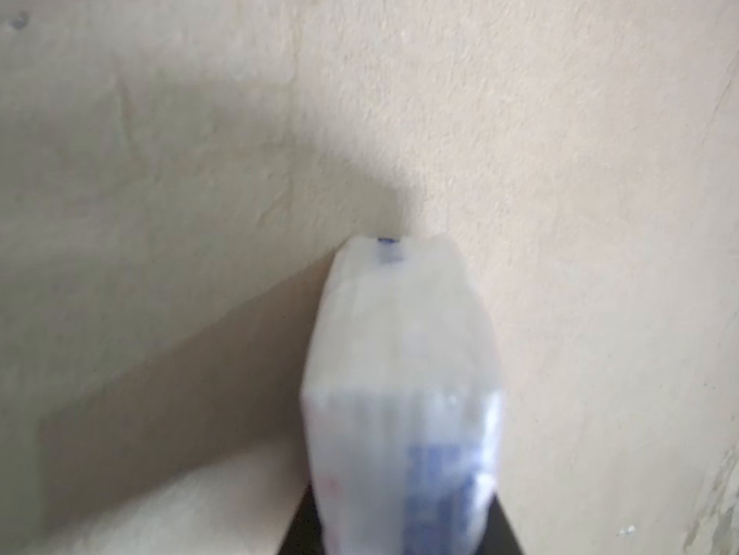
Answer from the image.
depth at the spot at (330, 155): 0.099 m
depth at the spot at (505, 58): 0.115 m
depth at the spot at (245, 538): 0.118 m
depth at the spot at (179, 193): 0.087 m
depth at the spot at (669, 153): 0.167 m
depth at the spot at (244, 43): 0.084 m
